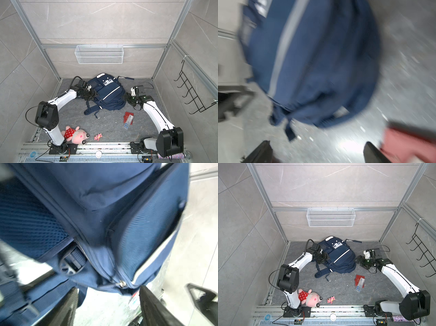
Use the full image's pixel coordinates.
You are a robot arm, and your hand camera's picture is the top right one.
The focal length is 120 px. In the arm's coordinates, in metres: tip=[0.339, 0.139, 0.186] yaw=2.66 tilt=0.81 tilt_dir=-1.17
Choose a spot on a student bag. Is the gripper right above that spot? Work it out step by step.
Student bag: pixel (311, 58)
Spot straight below the gripper: (371, 108)
Error right in the image ≈ -0.063 m
Error up in the image ≈ 0.086 m
Image right, in the arm's axes = (cos(yaw), sin(yaw)) = (cos(2.66), sin(2.66)) = (-0.886, 0.463)
Image up, in the arm's axes = (-sin(yaw), cos(yaw)) = (-0.463, -0.886)
Move = error right × image right + error up × image up = -0.063 × (-0.886, 0.463) + 0.086 × (-0.463, -0.886) = (0.016, -0.105) m
Goal = tip + move = (0.339, 0.139) + (0.016, -0.105) = (0.355, 0.034) m
Distance to move = √(0.016² + (-0.105)²) = 0.106 m
Lined up (within 0.02 m)? 0.106 ≥ 0.02, so no
